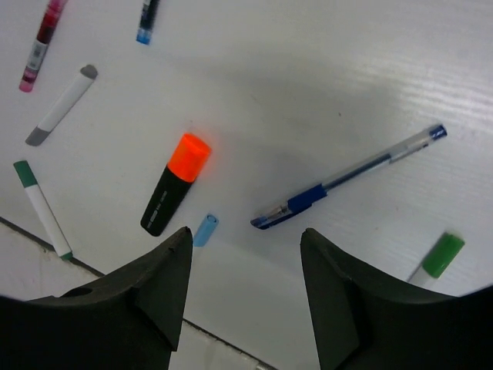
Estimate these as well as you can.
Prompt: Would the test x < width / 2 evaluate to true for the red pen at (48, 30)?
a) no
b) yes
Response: b

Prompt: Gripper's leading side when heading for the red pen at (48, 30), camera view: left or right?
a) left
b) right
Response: a

